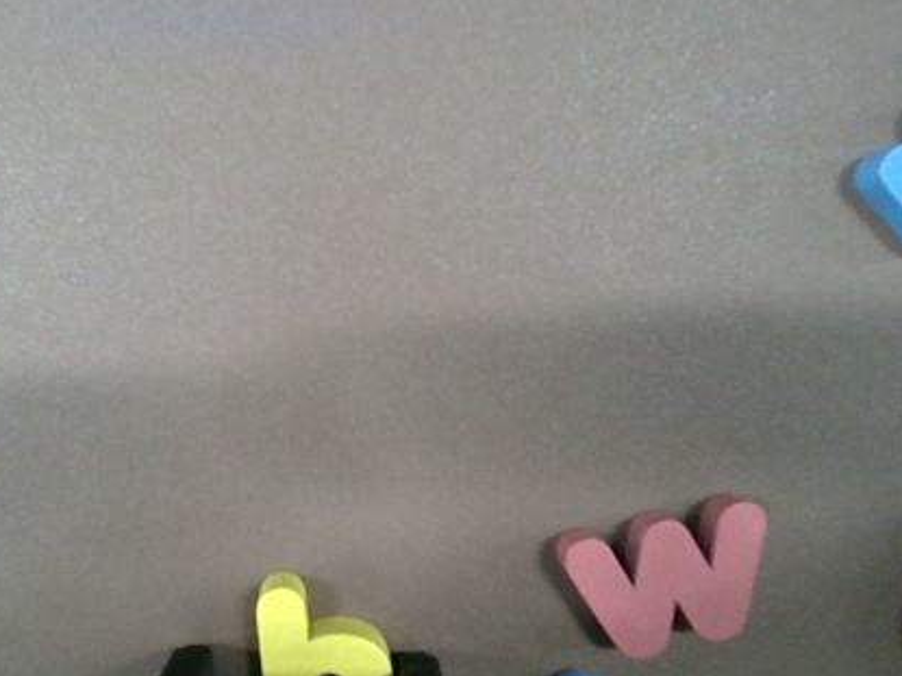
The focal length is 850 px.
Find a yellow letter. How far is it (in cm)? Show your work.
Position in the image: (301, 651)
Opposite edges: (262, 671), (390, 661)
Span in pixels = √((390 − 262)² + (671 − 661)²) = 128 px
Real span ≈ 2.3 cm
Distance from the camera = focal length × real span ÷ span in pixels = 850 × 2.3 ÷ 128 = 15.3 cm
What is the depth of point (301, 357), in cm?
14.8
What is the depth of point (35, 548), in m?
0.15
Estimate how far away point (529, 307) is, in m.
0.15
